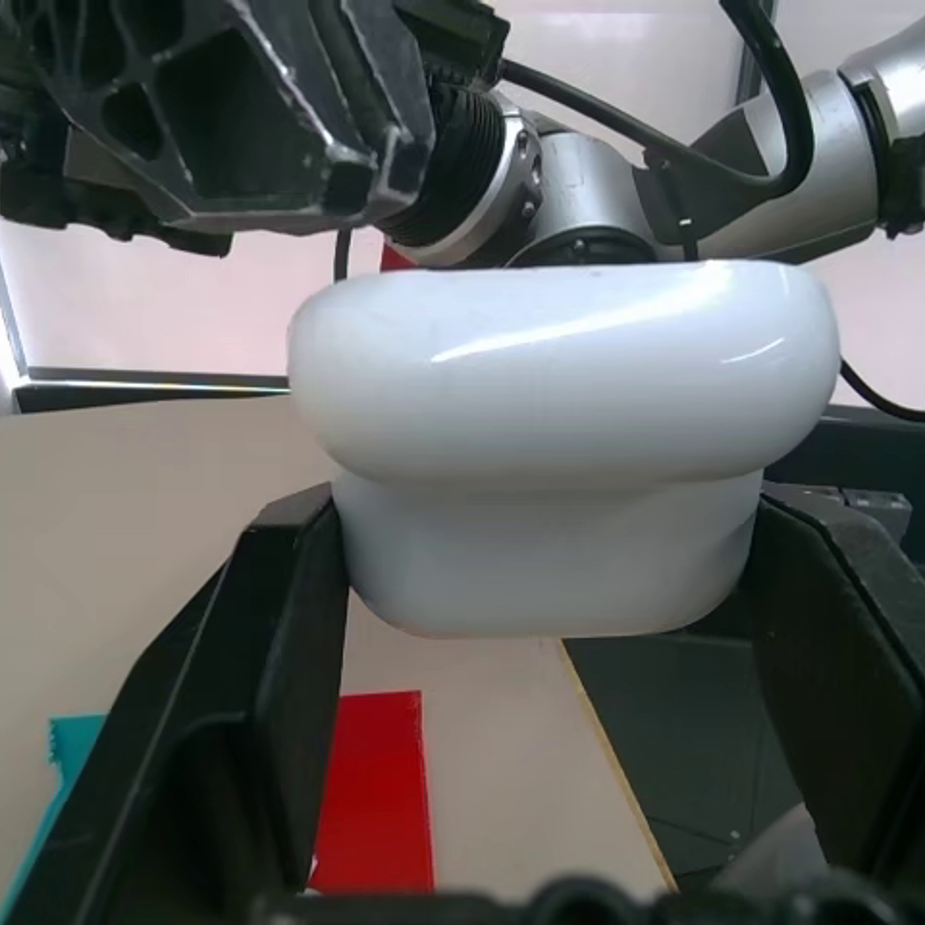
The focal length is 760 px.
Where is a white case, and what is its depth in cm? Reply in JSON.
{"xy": [561, 465], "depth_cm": 7.2}
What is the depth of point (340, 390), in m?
0.071
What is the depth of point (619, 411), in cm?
6.9
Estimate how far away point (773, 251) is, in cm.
29.3
